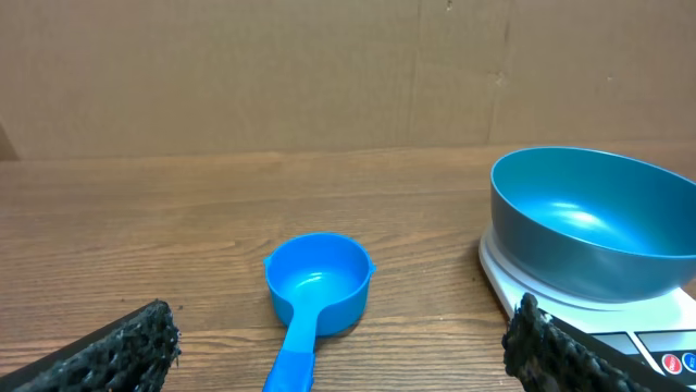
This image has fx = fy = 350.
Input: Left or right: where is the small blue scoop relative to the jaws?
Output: left
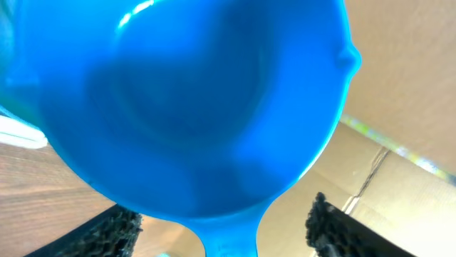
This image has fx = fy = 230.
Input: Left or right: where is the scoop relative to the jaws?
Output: left
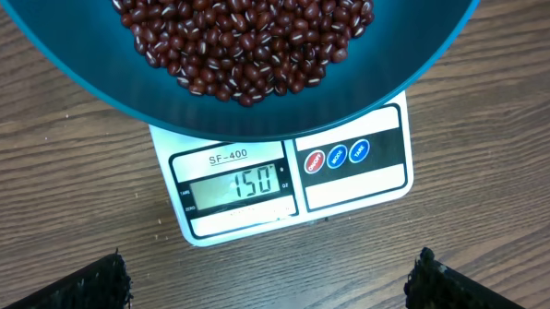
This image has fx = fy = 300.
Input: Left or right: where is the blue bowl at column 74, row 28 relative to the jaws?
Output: left
